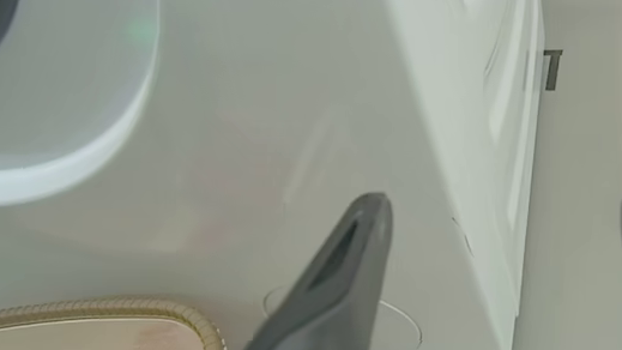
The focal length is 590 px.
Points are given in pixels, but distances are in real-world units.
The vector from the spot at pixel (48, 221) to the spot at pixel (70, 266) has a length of 4.9 centimeters.
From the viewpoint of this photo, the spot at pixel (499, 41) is 41.8 centimeters away.
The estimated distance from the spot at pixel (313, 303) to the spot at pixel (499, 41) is 37.3 centimeters.
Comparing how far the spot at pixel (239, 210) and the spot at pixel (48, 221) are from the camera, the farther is the spot at pixel (48, 221).
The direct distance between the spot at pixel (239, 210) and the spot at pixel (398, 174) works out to 10.1 centimeters.
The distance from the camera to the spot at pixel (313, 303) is 8.9 centimeters.
